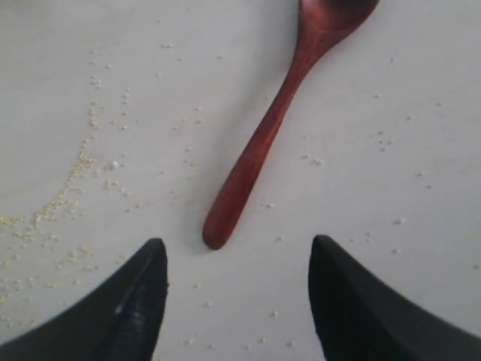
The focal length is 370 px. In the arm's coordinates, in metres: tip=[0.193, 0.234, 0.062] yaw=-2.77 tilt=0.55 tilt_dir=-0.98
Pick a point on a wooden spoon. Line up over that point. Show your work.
Wooden spoon: at (328, 22)
Where the gripper would land: (253, 252)
Offset right in the image ≈ 0.040 m
Offset up in the image ≈ 0.125 m
Image right, in the arm's axes = (cos(yaw), sin(yaw)) = (cos(-2.77), sin(-2.77)) = (-0.932, -0.363)
Image up, in the arm's axes = (-sin(yaw), cos(yaw)) = (0.363, -0.932)
Move = offset right × image right + offset up × image up = 0.040 × (-0.932, -0.363) + 0.125 × (0.363, -0.932) = (0.008, -0.131) m
Target = tip + move = (0.193, 0.234) + (0.008, -0.131) = (0.201, 0.103) m
Length of the move = √(0.008² + (-0.131)²) = 0.131 m
Lined up before moving (within 0.02 m)? 0.131 ≥ 0.02, so no
